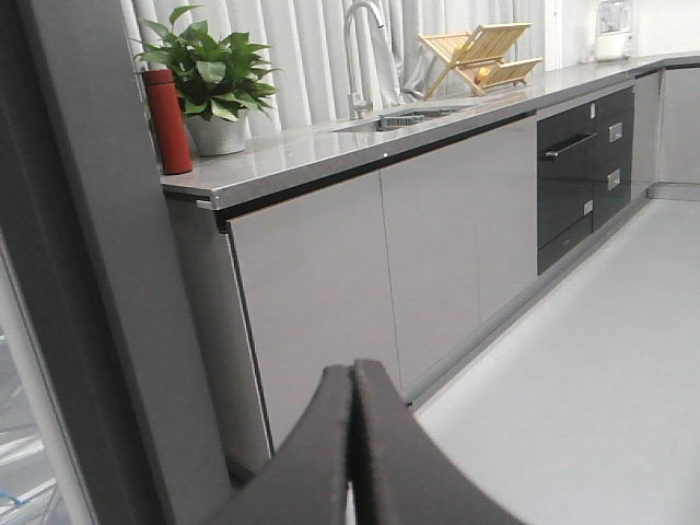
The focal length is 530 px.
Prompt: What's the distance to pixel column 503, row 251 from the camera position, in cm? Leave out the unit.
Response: 202.6

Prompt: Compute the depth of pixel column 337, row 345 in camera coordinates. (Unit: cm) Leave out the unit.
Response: 135.6

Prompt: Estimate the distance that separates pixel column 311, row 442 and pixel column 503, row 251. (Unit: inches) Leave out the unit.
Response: 79.8

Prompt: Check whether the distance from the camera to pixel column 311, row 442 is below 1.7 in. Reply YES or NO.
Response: NO

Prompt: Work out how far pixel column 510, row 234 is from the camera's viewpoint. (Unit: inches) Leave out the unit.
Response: 80.9

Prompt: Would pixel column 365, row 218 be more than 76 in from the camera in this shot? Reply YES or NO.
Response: NO

